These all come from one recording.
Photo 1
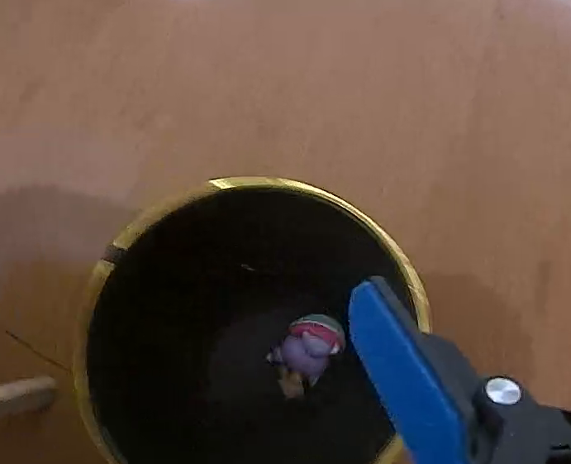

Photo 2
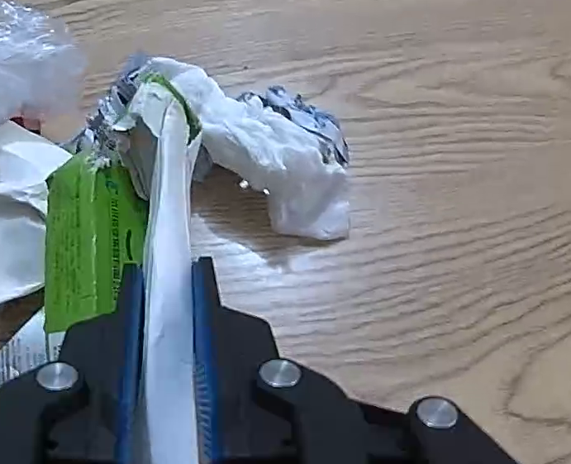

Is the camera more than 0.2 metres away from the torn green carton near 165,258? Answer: No.
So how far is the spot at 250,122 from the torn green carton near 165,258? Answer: Straight line: 0.116 metres.
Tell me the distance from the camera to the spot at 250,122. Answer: 0.219 metres.
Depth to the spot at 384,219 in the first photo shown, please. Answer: Approximately 0.637 metres.
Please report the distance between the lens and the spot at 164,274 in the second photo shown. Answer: Roughly 0.114 metres from the viewpoint.
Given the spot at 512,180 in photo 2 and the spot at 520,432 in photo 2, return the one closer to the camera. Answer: the spot at 520,432 in photo 2
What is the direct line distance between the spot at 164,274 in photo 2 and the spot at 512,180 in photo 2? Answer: Around 0.212 metres.
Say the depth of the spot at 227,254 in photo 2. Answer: Roughly 0.239 metres.
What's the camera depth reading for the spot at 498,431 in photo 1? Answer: Its depth is about 0.078 metres.
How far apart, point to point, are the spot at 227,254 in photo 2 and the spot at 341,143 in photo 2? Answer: I'd say 0.076 metres.
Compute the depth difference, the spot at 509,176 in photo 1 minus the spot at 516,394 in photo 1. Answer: Around 0.567 metres deeper.
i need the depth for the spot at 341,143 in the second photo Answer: I'd say 0.244 metres.
